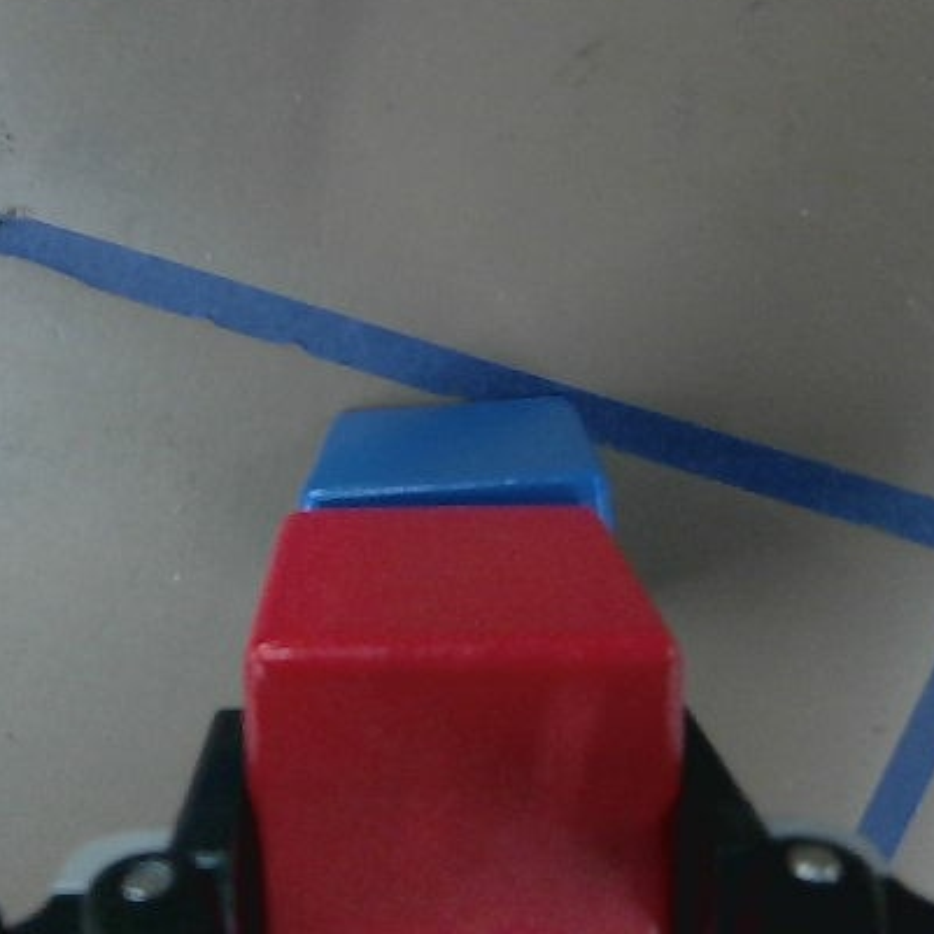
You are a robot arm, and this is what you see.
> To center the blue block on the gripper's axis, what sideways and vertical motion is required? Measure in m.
Right by 0.014 m, then up by 0.042 m
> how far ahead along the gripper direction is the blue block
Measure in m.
0.027 m
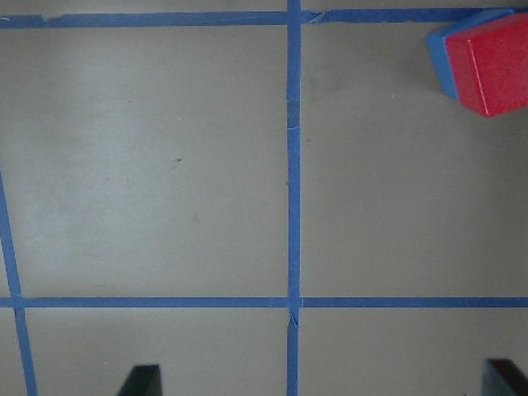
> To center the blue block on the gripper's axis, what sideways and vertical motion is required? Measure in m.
Right by 0.097 m, then up by 0.134 m
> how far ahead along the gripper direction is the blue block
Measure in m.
0.221 m
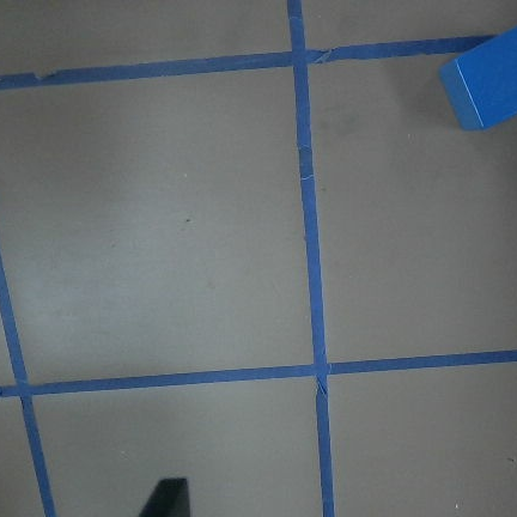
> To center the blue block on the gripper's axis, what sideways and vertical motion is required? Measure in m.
Right by 0.101 m, then up by 0.164 m
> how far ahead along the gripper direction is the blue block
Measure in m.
0.211 m
